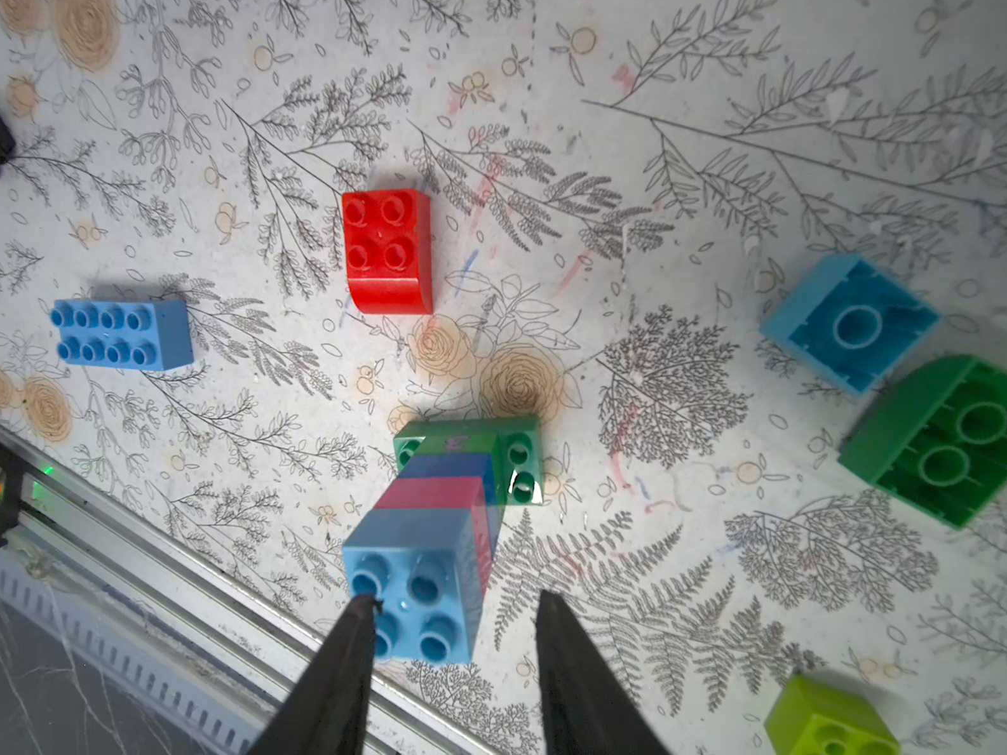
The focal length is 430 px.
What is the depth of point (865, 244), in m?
0.152
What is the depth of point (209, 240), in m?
0.213
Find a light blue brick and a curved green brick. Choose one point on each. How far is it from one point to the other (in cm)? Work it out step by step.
Light blue brick: pixel (115, 335), depth ≈ 21.6 cm
Curved green brick: pixel (509, 439), depth ≈ 17.8 cm
Gap across the image ≈ 19.9 cm
Depth gap = 21.6 - 17.8 = 3.8 cm
Total distance = √(gap across the image² + depth gap²) = √(19.9² + 3.8²) = 20.3 cm
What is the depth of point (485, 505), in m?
0.142
